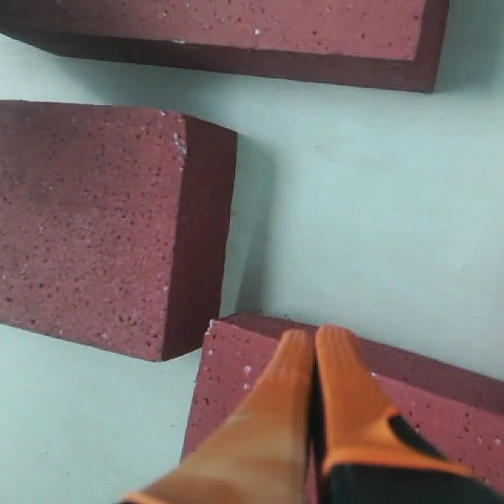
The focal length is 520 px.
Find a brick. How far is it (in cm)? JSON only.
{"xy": [107, 198], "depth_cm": 25.3}
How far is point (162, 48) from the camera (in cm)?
25.9
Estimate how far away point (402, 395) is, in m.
0.20
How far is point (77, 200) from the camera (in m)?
0.26
